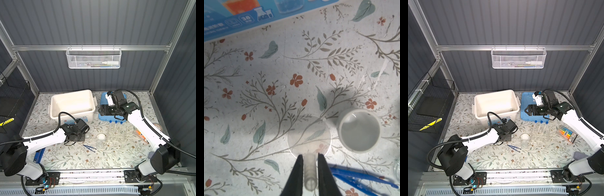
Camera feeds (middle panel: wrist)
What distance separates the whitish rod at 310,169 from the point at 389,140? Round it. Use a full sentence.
The real-world distance between the whitish rod at 310,169 and the point at 389,140 is approximately 13 centimeters.
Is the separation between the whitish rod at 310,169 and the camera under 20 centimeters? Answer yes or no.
Yes
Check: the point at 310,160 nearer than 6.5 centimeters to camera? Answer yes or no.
No
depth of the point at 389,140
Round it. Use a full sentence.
From the viewpoint of this photo, the point at 389,140 is 14 centimeters away.
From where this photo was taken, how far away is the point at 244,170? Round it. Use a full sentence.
From the viewpoint of this photo, the point at 244,170 is 16 centimeters away.
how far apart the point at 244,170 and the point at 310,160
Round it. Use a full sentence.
The vector from the point at 244,170 to the point at 310,160 has a length of 12 centimeters.
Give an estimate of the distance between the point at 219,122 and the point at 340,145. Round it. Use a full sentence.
distance from the point at 219,122 to the point at 340,145 is roughly 17 centimeters
